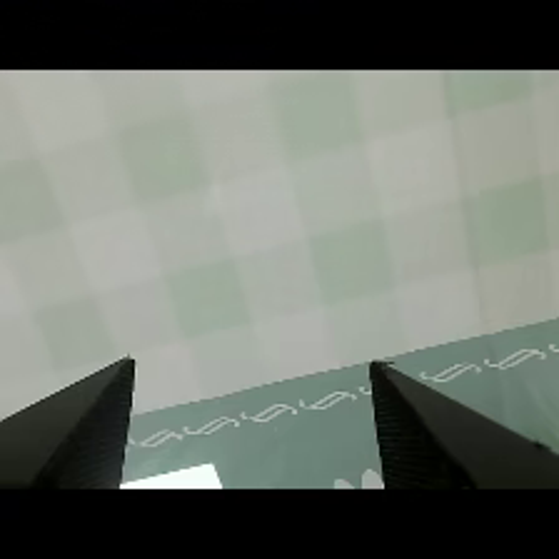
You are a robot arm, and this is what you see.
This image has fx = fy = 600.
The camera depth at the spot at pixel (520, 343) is 12.9 inches.
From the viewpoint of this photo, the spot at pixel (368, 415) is 13.7 inches away.
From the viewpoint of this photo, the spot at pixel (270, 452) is 14.2 inches away.
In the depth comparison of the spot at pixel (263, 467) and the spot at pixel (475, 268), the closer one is the spot at pixel (475, 268).
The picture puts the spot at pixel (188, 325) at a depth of 13.1 inches.
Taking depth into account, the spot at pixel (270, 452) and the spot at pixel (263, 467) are 0.5 inches apart.
